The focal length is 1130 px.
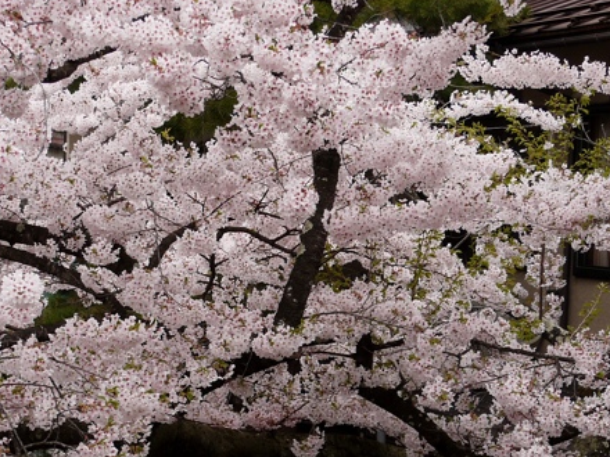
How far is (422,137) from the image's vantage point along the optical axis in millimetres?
5161

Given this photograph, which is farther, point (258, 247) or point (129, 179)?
point (258, 247)

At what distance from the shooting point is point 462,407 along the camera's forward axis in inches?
257

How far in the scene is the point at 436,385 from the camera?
6024 mm

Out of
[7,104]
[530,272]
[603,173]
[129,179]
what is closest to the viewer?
[7,104]

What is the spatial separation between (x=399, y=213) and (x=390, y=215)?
0.26 ft

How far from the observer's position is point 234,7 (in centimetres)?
466

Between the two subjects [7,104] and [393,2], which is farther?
[393,2]

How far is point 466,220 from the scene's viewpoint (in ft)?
18.9

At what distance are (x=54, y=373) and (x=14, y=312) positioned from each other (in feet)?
3.35

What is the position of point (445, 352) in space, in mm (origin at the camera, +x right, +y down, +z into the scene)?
(787, 697, 6389)

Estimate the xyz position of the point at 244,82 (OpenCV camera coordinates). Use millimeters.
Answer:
(-246, -594, 4601)

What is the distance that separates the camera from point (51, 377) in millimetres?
4973

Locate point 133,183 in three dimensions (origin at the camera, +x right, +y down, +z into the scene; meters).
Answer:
(-0.87, -0.23, 5.70)

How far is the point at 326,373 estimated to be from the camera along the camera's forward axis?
628 cm

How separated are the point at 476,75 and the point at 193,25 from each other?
3.20 metres

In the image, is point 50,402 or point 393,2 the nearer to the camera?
point 50,402

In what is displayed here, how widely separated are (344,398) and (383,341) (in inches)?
17.7

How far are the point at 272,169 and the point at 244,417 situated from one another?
1.37 m

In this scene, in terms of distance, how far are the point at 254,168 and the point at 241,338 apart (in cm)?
87

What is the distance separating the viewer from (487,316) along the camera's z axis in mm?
6598

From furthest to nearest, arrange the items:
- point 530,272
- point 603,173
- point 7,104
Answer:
point 530,272 > point 603,173 > point 7,104

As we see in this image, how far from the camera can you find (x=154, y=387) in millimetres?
5008
